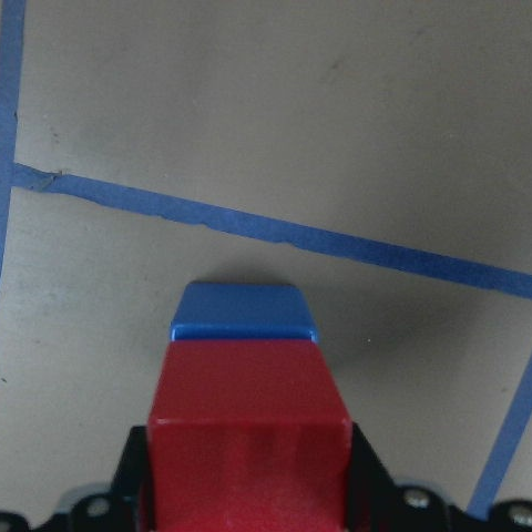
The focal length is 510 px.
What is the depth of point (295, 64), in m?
0.194
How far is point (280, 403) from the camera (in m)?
0.139
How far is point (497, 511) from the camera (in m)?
0.103
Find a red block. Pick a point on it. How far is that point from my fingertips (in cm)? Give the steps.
Where the fingertips would meet: at (242, 455), depth ≈ 16.0 cm
Red block: at (249, 426), depth ≈ 13.4 cm
Ahead = object depth - fingertip depth = 13.4 - 16.0 = -2.6 cm
Right of the fingertips ≈ 0.0 cm
Down from the fingertips ≈ -1.7 cm
Straight-line distance = sqrt(ahead^2 + right^2 + down^2) = sqrt((-2.6)^2 + 0.0^2 + (-1.7)^2) = 3.1 cm
